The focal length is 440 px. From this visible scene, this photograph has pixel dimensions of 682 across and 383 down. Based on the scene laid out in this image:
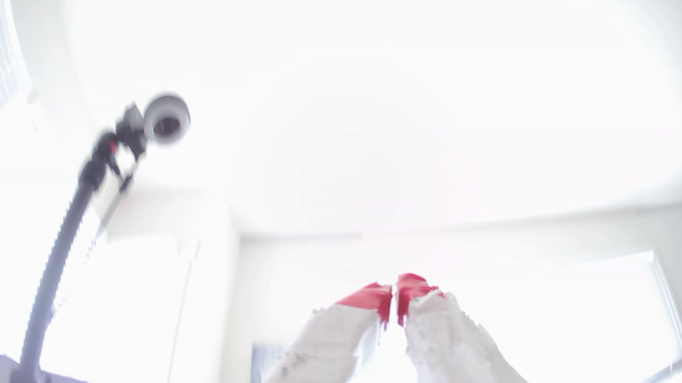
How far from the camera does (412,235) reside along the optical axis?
2.399 m

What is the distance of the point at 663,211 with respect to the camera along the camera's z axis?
7.280 feet
